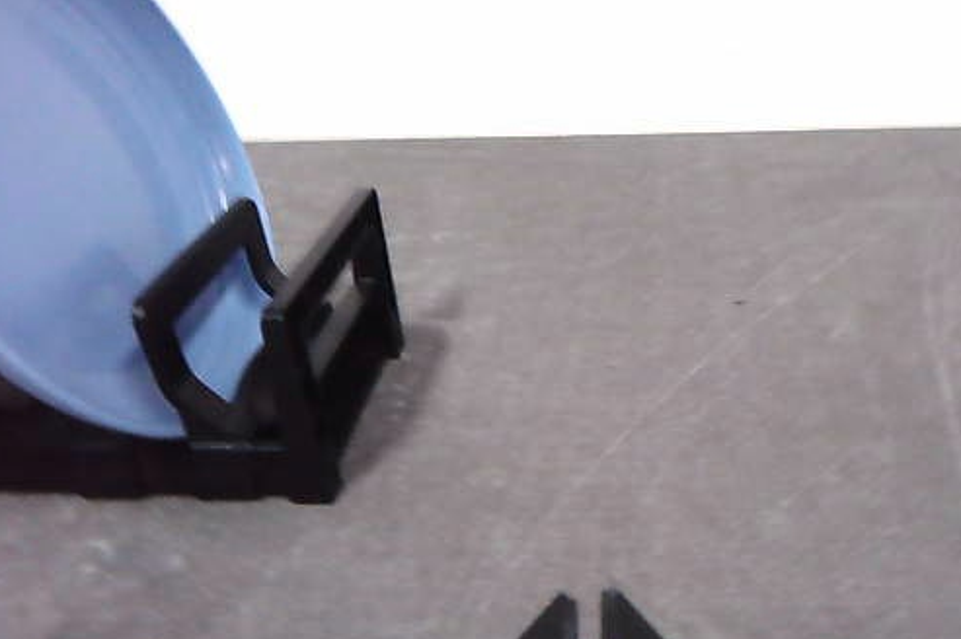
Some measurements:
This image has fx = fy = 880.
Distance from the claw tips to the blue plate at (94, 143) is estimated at 33.1 cm.
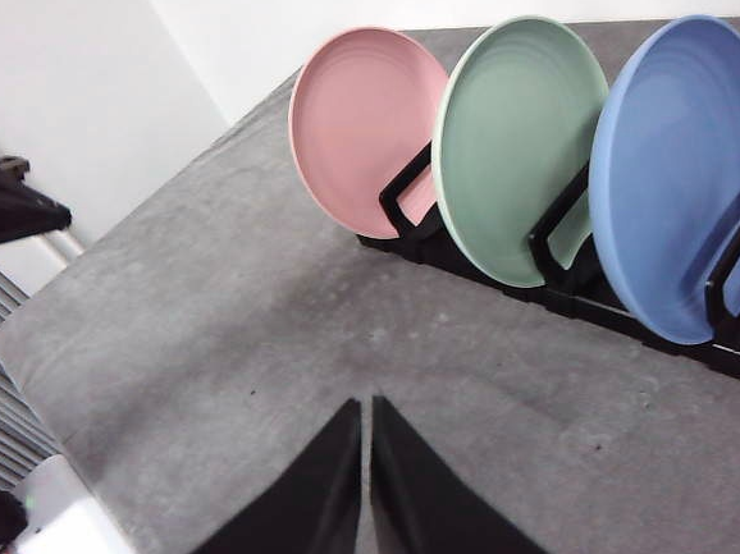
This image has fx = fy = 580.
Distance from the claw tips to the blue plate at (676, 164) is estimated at 35.3 cm.
